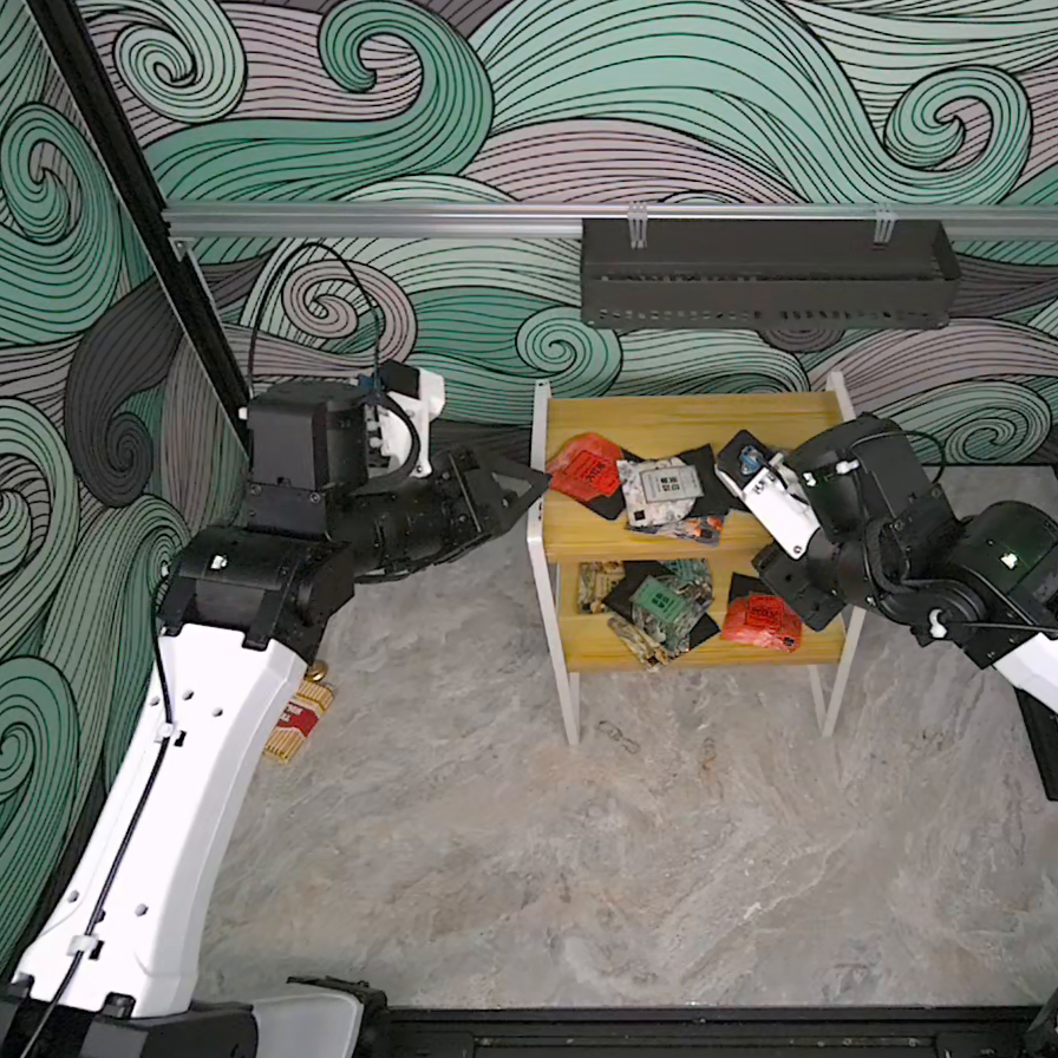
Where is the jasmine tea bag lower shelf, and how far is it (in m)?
(660, 611), 0.865 m
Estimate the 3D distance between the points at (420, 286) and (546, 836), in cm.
66.5
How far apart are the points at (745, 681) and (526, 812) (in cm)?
29.5
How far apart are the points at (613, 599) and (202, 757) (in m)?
0.49
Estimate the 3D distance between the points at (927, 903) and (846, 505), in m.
0.54
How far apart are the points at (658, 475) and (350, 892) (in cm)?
52.0
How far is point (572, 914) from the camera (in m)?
0.85
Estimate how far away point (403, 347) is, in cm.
113.4
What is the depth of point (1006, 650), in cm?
45.9
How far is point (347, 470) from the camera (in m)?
0.52
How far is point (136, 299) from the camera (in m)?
0.96
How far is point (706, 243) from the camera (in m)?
0.97
